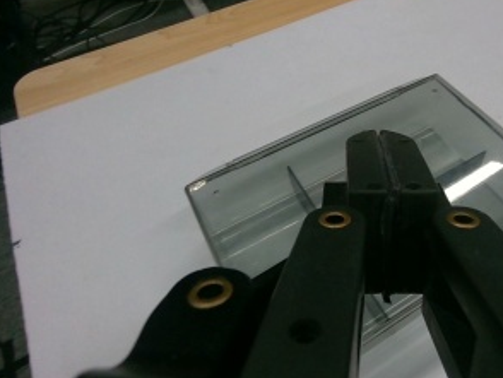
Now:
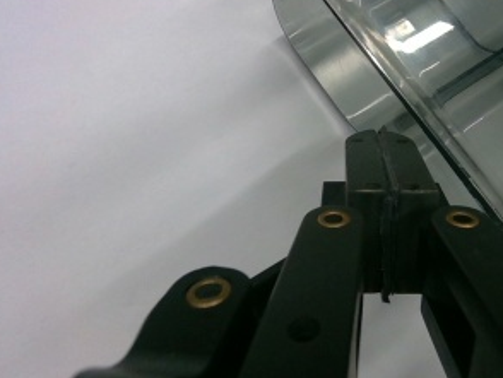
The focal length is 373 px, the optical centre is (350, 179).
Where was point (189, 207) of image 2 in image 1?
hidden
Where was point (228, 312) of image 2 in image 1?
on the gripper
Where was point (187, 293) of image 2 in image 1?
on the gripper
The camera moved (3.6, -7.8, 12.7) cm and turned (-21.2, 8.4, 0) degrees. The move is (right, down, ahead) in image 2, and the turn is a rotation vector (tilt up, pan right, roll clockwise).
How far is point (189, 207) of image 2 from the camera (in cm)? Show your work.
In image 1: hidden, so can't triangulate
Depth by eye ≈ 11.9 cm
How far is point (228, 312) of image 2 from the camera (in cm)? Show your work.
In image 1: it moves with the camera, so can't triangulate
Depth by eye ≈ 5.8 cm
